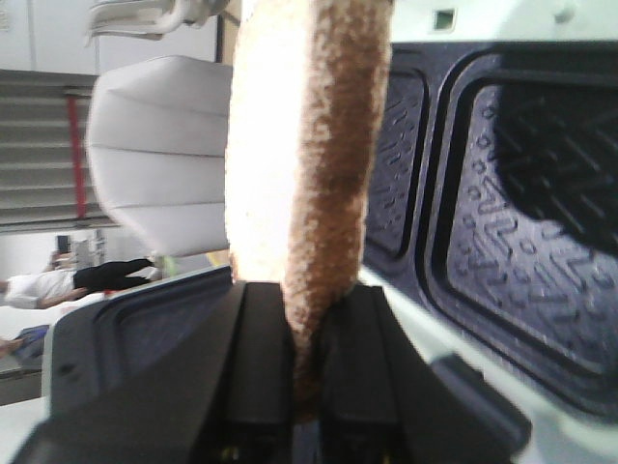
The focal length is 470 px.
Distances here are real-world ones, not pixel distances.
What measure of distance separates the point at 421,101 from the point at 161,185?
1.054 metres

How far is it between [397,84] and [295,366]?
0.212m

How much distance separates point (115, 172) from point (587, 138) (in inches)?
45.79

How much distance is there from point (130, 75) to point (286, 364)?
43.90 inches

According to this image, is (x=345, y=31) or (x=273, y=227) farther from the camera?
(x=273, y=227)

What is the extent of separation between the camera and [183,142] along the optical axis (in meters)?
1.213

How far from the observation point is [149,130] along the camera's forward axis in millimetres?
1166

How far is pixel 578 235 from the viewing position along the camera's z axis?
0.184 m

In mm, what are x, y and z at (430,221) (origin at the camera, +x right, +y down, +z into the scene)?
(65, 6, 256)

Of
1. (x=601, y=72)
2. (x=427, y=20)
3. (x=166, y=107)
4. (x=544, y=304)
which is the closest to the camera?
(x=601, y=72)

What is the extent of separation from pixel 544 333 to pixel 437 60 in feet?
0.452

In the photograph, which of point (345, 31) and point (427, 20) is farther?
point (427, 20)

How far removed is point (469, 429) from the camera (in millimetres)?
72

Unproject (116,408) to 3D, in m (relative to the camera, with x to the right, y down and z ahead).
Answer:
(-0.028, 0.028, 0.068)

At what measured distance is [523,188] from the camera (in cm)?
20.6

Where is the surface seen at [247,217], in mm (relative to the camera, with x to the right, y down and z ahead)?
(-19, 2, 142)

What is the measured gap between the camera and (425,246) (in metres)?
0.260

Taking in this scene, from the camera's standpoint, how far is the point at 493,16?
212 millimetres

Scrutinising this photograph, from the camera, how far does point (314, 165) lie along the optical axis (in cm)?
8.7

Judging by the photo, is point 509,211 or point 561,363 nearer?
point 561,363

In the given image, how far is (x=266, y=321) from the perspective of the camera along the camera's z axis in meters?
0.097

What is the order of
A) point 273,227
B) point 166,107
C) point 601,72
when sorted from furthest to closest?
point 166,107, point 601,72, point 273,227

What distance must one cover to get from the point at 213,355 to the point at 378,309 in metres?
0.036
